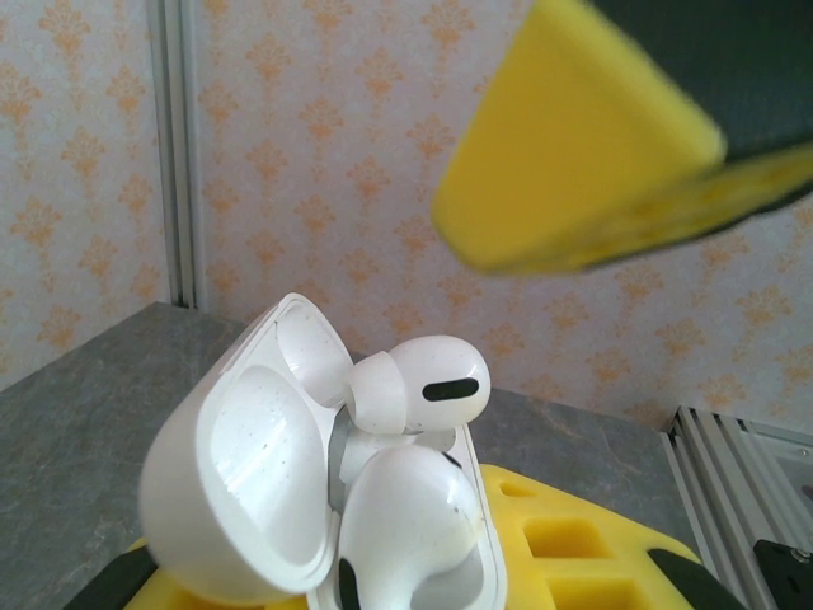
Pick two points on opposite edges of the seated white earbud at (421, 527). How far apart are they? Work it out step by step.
Real span: about 1.5 cm
Edge pixels: (341, 527), (483, 527)
Apparent span = 483 - 341 = 142 px
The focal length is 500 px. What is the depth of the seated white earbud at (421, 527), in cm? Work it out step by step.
Distance = focal length * real span / apparent span = 500 * 1.5 / 142 = 5.3 cm
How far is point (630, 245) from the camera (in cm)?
9.9
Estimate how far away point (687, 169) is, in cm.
6.5
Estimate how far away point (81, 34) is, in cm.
51.5
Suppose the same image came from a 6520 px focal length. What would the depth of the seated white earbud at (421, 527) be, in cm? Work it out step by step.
Distance = focal length * real span / apparent span = 6520 * 1.5 / 142 = 68.9 cm
